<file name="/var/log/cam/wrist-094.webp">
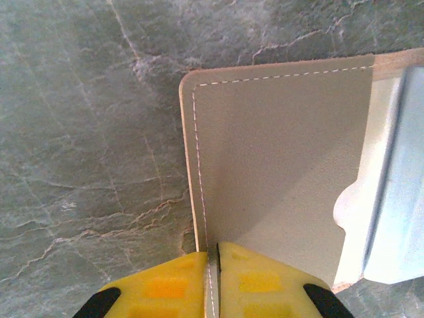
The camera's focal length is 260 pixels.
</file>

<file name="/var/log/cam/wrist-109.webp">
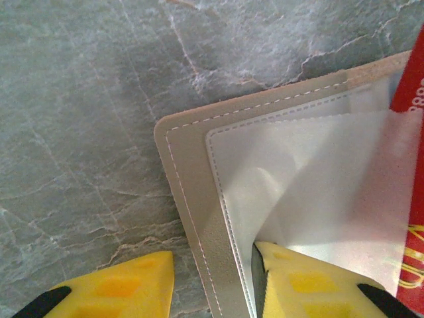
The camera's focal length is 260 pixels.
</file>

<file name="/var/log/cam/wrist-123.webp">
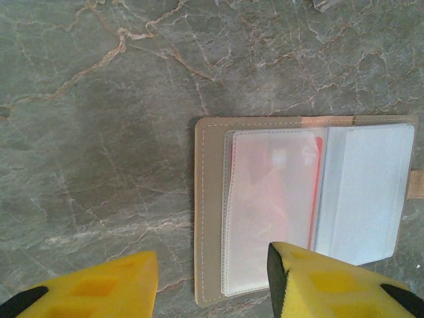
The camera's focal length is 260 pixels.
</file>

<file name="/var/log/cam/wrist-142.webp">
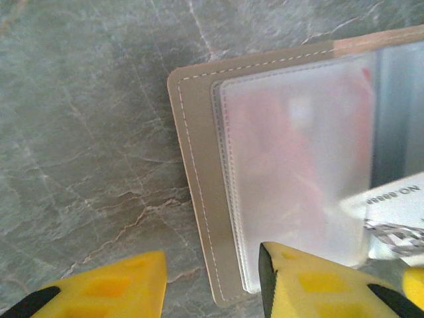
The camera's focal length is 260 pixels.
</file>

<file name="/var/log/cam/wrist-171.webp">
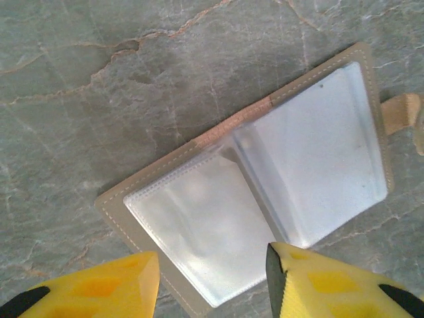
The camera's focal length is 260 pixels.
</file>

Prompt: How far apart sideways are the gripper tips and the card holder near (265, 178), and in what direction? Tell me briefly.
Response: Should be 30 mm to the right.

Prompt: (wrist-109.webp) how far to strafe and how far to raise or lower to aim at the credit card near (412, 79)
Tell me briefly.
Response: Go 68 mm to the right and 58 mm up.

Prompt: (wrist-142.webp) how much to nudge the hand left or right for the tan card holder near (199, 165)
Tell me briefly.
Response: My estimate is 5 mm to the left.

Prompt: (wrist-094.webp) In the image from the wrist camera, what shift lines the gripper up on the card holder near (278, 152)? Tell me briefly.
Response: Adjust 22 mm to the right and 35 mm up.

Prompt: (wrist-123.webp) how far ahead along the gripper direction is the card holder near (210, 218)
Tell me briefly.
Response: 38 mm in the pointing direction.

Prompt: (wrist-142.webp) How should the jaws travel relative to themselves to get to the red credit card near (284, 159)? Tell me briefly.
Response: It needs 28 mm to the right, 28 mm up and 22 mm forward.

